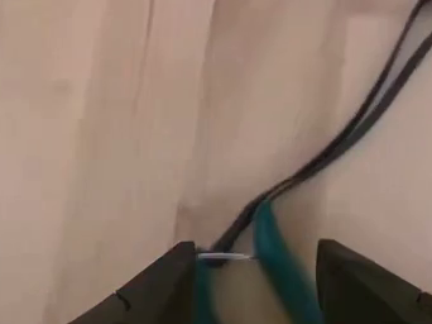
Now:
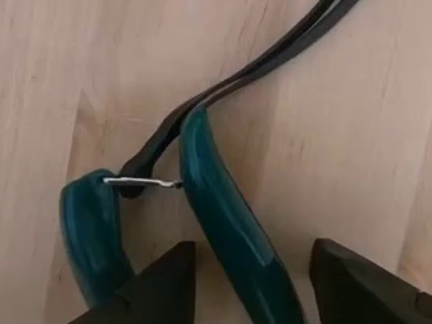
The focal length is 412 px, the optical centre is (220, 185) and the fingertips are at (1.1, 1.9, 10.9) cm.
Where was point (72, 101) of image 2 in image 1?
[174, 200]
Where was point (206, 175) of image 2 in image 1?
[274, 253]
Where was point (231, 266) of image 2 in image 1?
[297, 321]
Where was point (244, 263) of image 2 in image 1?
[312, 317]
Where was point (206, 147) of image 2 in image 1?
[272, 229]
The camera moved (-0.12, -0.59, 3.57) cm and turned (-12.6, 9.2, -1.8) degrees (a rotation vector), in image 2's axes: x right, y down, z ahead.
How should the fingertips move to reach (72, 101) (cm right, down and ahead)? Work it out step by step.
Same point in image 1: (174, 200)
Lens distortion: small
Without the rotation = (174, 200) rotated by (12.6, -9.2, 1.8) degrees = (105, 105)
Shift in x = 105 - 72 = 33 px
Pixels from centre = 105 - 220 = -115 px
Depth = (focal length * move right - pixels from centre * move ahead) / shift = (412 * (-0.12) - (-115) * 3.57) / 33 = (-49.44 - (-410.55)) / 33 = 361.11 / 33 = 10.9 cm
Right of the camera = (x - centre x) * depth / focal length = (72 - 220) * 10.9 / 412 = -3.9 cm
Down from the camera = (y - centre y) * depth / focal length = (101 - 185) * 10.9 / 412 = -2.2 cm
Offset = (right, down, depth) - fingertips = (-3.9, -2.2, 10.9) - (1.1, 1.9, 10.9) = (-5.0, -4.1, 0.0) cm
If I closed now, would that point be between the fingertips? no
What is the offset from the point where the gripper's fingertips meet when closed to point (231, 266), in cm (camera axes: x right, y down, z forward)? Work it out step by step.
Same point in image 1: (297, 321)
Lens distortion: small
Without the rotation = (297, 321) rotated by (12.6, -9.2, 1.8) degrees = (225, 226)
Shift in y = 226 - 266 = -40 px
Pixels from centre = 226 - 185 = 41 px
Depth = (focal length * move down - pixels from centre * move ahead) / shift = (412 * (-0.59) - 41 * 3.57) / (-40) = (-243.08 - 146.37) / (-40) = -389.45 / (-40) = 9.7 cm
Right of the camera = (x - centre x) * depth / focal length = (231 - 220) * 9.7 / 412 = 0.3 cm
Down from the camera = (y - centre y) * depth / focal length = (266 - 185) * 9.7 / 412 = 1.9 cm
Offset = (right, down, depth) - fingertips = (0.3, 1.9, 9.7) - (1.1, 1.9, 10.9) = (-0.8, 0.0, -1.2) cm
If I closed now, would that point be between the fingertips? yes
